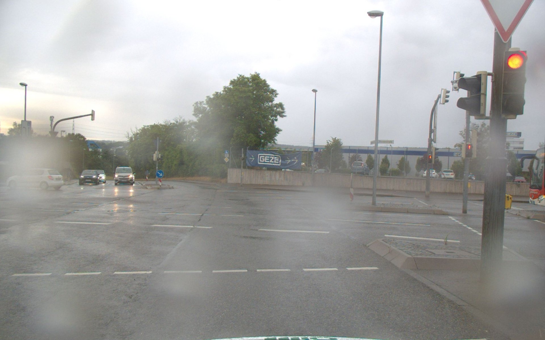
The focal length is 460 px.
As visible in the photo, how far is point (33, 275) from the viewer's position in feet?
21.3

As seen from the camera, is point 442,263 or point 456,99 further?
point 442,263

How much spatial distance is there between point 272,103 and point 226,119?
5.95 m

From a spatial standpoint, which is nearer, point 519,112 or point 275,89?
point 519,112

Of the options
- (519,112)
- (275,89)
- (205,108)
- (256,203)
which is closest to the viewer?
(519,112)

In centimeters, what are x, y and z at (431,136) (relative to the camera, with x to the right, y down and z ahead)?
(1061, -200, 3142)

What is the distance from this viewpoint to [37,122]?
3800 centimetres

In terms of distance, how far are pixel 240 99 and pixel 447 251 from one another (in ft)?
131

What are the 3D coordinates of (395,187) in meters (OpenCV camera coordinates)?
(9.04, 1.48, 35.00)

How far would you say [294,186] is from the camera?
38672mm

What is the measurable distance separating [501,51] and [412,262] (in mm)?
3282

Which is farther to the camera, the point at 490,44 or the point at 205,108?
the point at 205,108

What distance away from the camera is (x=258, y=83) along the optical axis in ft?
158

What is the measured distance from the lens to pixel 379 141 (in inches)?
783

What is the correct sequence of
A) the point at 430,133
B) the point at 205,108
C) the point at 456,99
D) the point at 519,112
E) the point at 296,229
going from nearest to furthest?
the point at 519,112 → the point at 456,99 → the point at 296,229 → the point at 430,133 → the point at 205,108

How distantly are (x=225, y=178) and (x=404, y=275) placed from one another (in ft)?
151

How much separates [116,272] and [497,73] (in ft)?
20.1

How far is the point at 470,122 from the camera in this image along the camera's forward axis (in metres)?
6.56

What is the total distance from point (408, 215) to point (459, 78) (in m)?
11.1

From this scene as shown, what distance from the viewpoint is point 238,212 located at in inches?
670

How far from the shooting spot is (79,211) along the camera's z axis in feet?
55.4

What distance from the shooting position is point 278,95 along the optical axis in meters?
50.6

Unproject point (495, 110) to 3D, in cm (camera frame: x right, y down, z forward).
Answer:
(294, -73, 616)
